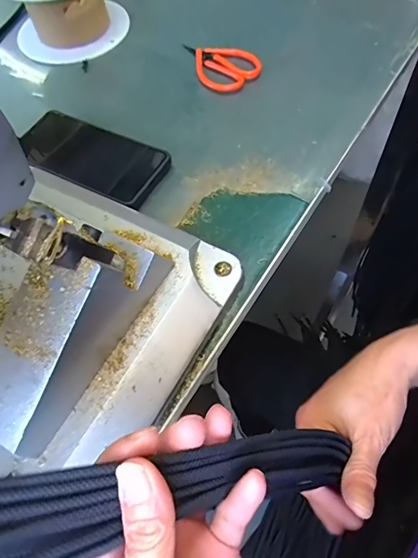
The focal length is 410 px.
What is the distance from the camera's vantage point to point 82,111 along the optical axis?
0.467 m

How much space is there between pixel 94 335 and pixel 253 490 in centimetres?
14.2

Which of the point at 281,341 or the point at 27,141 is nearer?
the point at 27,141

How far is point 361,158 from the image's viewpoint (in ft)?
4.152

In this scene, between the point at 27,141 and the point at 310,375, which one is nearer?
the point at 27,141

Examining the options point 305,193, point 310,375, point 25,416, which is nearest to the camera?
point 25,416

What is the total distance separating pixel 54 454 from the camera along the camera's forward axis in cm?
26.7

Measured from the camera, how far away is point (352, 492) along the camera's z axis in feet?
0.792

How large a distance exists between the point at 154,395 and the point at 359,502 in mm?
143

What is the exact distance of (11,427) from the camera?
0.239 meters

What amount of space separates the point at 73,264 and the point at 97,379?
0.094 m

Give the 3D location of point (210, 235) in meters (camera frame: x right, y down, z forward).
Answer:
(0.002, -0.040, 0.381)

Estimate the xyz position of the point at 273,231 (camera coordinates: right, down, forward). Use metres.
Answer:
(0.059, -0.044, 0.379)

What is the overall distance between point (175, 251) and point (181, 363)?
0.091m

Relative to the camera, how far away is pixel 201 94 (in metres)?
0.478

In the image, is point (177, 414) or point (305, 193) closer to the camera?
point (177, 414)

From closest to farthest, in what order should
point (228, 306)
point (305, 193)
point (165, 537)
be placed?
point (165, 537)
point (228, 306)
point (305, 193)

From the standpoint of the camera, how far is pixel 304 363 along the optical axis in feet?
1.925

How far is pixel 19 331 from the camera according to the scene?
0.246m

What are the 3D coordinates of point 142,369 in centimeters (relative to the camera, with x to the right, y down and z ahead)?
(-4.7, 6.4, 29.4)

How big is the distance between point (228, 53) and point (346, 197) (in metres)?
0.898

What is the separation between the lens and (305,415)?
0.284 metres

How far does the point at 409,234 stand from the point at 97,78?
57.7cm
